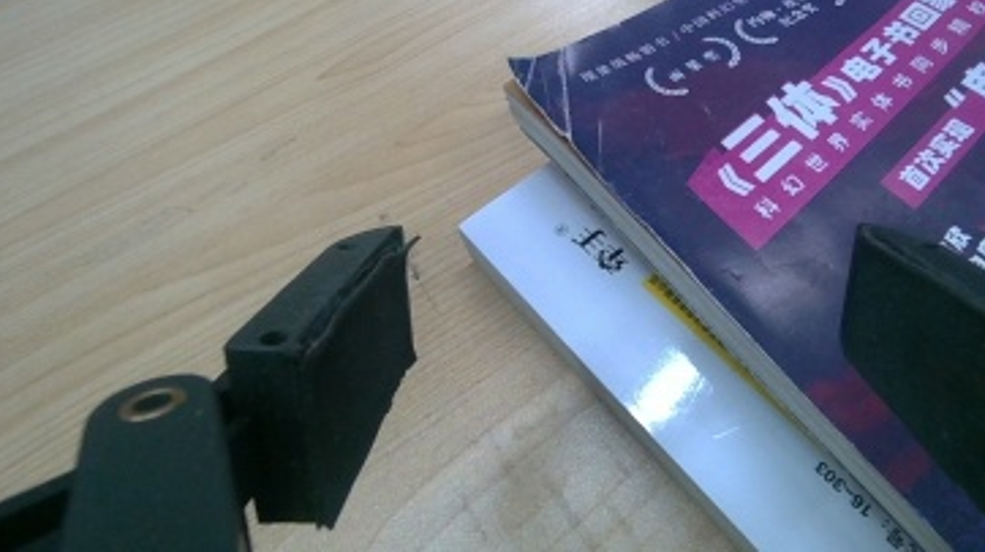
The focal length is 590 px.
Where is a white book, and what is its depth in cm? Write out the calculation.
Location: (627, 349)
Opposite edges: (642, 433), (719, 360)
Apparent size = sqrt((719 - 642)**2 + (433 - 360)**2) = 106 px
Physical size ~ 2.4 cm
Depth = focal length * physical size / apparent size = 590 * 2.4 / 106 = 13.4 cm
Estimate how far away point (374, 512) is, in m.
0.141
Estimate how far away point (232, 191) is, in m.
0.205
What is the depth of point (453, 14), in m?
0.247
